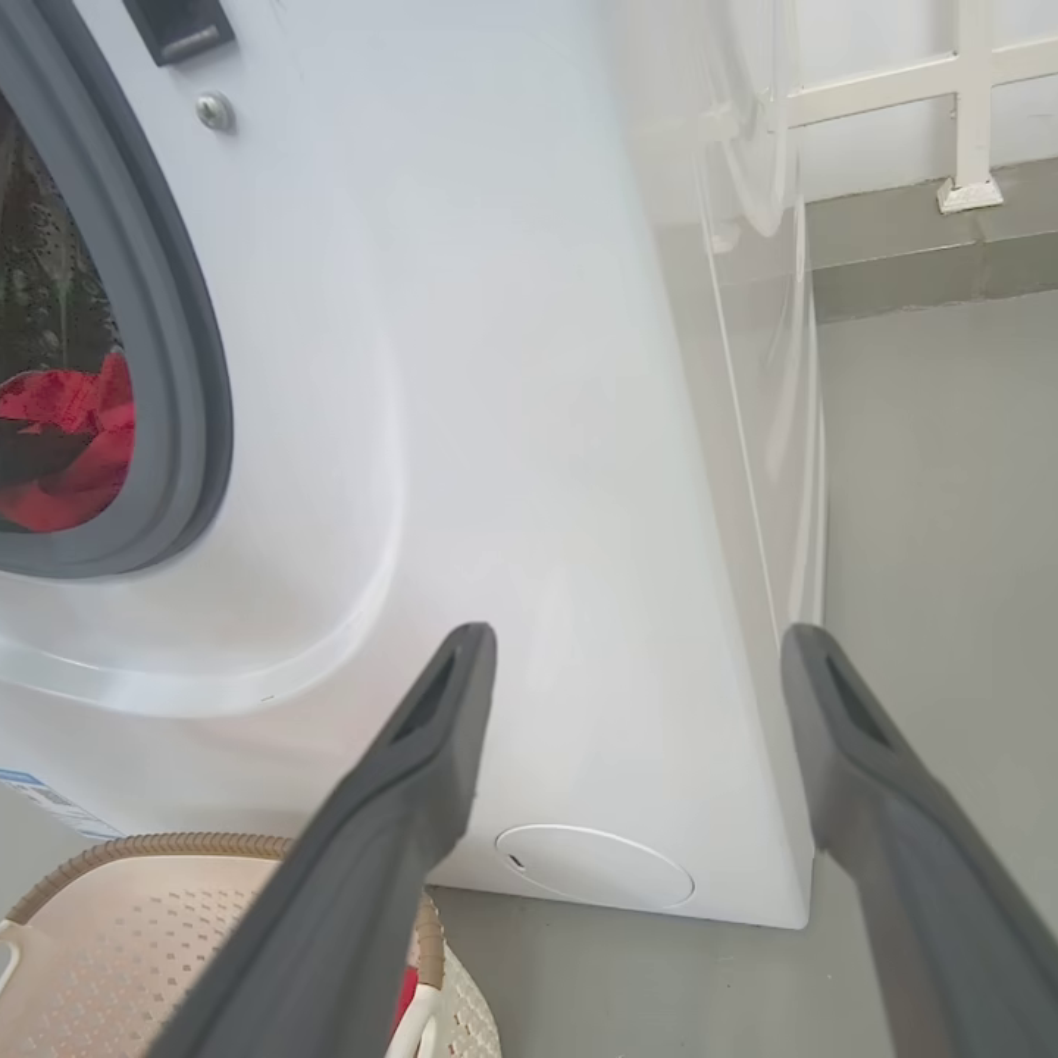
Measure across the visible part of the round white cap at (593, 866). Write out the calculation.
True size ≈ 10.1 cm
Endpoints: (497, 851), (692, 883)
Size in the image = sqrt((692 - 497)^2 + (883 - 851)^2) = 198 px
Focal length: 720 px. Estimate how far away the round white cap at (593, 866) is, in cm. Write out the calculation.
Depth = focal length * true size / size in the image = 720 * 10.1 / 198 = 36.7 cm
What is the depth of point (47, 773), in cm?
45.5
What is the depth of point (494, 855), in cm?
37.6
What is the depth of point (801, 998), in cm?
36.7
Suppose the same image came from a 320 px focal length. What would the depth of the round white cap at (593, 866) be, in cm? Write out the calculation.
Depth = focal length * true size / size in the image = 320 * 10.1 / 198 = 16.3 cm
